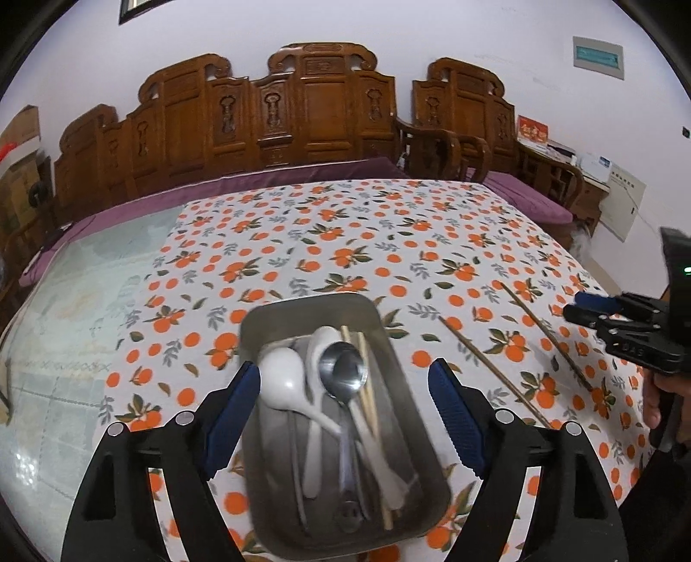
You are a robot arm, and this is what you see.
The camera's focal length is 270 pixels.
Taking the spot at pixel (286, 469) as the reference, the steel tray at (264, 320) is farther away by 2.6 inches.
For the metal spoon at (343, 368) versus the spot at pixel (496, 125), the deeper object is the spot at pixel (496, 125).
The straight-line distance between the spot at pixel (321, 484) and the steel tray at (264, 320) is 6.0 inches.
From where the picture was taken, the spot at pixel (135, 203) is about 36.8 inches away.
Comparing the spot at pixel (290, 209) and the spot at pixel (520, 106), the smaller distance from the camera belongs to the spot at pixel (290, 209).
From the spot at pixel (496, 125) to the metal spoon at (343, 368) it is 65.0 inches.
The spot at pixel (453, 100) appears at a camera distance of 41.5 inches.
